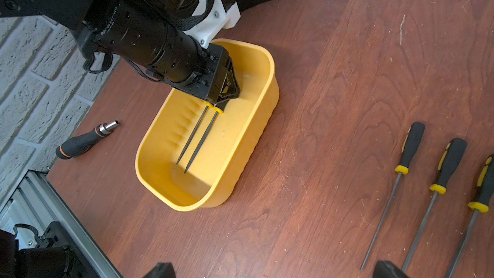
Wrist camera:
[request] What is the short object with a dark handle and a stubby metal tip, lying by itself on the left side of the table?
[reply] A screwdriver
[request] How much more forward travel do the fingers need to be level with the yellow storage box near [261, 125] (cm)? Tell me briefly.
[reply] Looks like 23.6 cm.
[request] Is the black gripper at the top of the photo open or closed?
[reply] Closed, or nearly so
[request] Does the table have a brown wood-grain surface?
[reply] Yes
[request] Compute the lateral displacement of the yellow storage box near [261, 125] from the center of the fingertips. Use cm. Tell me briefly.
[reply] Close to 2.4 cm left.
